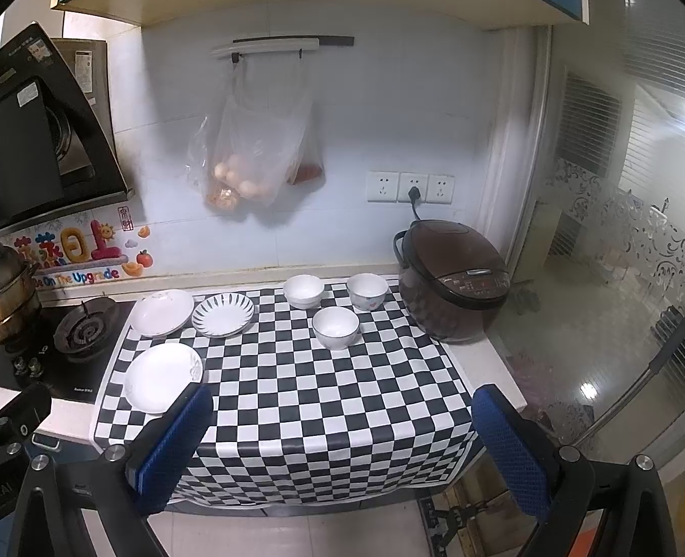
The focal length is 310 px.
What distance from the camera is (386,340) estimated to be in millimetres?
818

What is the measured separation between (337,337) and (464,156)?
2.233ft

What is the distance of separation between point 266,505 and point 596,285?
3.470ft

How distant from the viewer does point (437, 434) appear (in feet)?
1.957

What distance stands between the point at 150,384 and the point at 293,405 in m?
0.374

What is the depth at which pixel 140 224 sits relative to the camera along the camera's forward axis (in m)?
0.840

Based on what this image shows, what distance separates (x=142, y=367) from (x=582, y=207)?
1180mm

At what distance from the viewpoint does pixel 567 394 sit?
616 millimetres

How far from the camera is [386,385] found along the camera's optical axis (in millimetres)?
694

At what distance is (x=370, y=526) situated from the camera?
3.216ft

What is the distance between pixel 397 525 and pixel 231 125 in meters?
1.542

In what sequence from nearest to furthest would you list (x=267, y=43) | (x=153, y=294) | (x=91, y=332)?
(x=267, y=43) < (x=91, y=332) < (x=153, y=294)

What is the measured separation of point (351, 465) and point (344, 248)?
0.659 metres

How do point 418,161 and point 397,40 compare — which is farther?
point 418,161

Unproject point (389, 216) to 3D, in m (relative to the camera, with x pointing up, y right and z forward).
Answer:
(0.200, 0.149, 0.971)

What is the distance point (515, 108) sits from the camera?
0.660 metres

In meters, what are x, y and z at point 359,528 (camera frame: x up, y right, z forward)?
(-1.027, 0.070, 0.974)

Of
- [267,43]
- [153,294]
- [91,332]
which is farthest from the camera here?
[153,294]

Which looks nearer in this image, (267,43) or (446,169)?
(267,43)

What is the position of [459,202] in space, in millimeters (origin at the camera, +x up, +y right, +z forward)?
(258, 392, 973)

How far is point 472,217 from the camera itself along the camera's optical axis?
3.312ft

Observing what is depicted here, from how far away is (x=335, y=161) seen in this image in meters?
0.847
